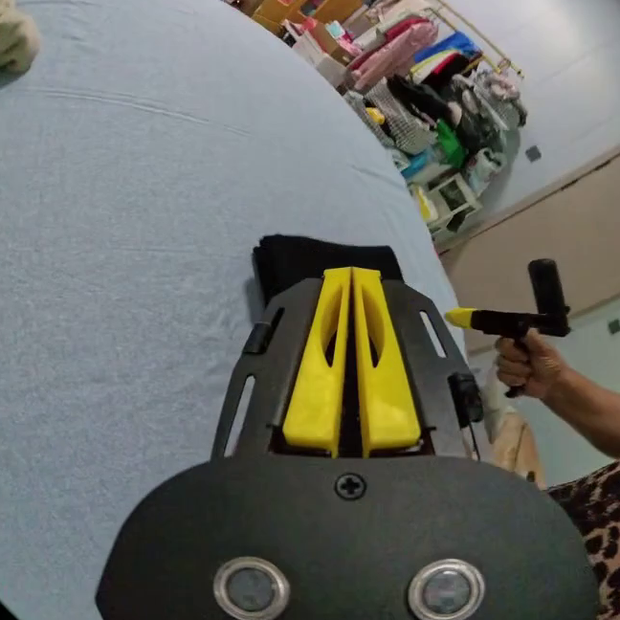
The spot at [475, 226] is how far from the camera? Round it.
183 centimetres
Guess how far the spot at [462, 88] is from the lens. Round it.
118 centimetres
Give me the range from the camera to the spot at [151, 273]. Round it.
20 centimetres
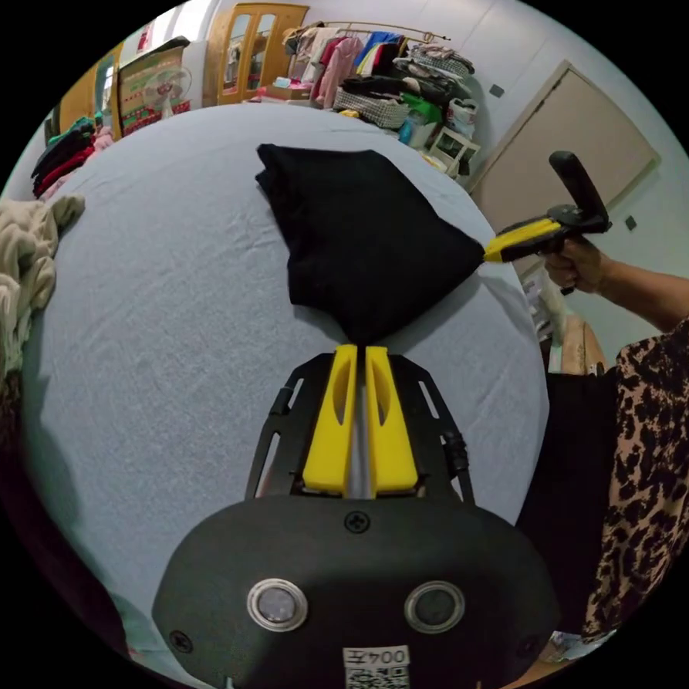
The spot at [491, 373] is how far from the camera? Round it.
21 centimetres
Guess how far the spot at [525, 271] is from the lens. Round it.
162 centimetres
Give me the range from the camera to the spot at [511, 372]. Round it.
22 centimetres
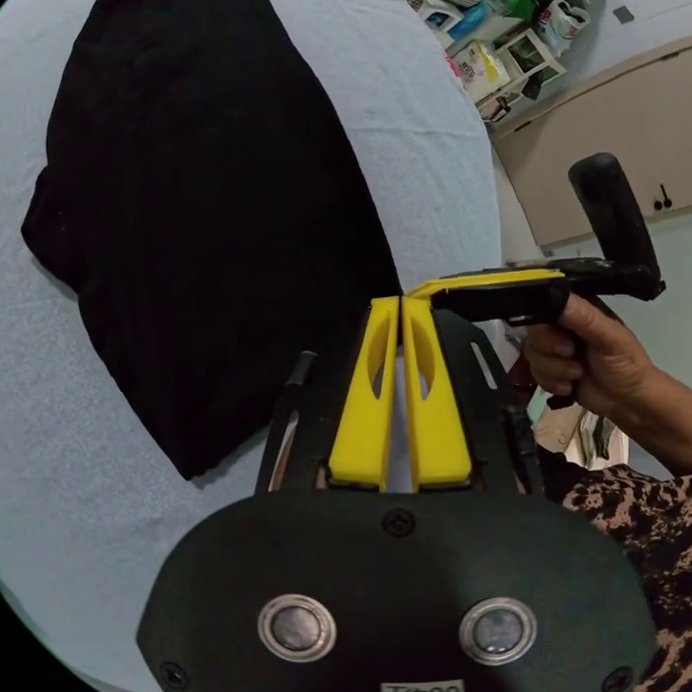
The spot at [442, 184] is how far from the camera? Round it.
25 centimetres
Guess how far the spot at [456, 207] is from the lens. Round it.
25 centimetres
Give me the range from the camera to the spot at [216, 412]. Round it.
16 centimetres
